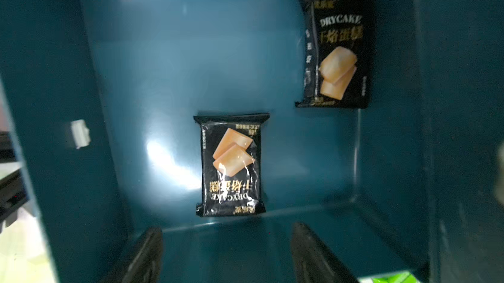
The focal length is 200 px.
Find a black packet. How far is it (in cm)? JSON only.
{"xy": [231, 133], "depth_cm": 13.9}
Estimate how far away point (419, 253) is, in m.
0.120
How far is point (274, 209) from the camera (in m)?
0.170
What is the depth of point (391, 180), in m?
0.138
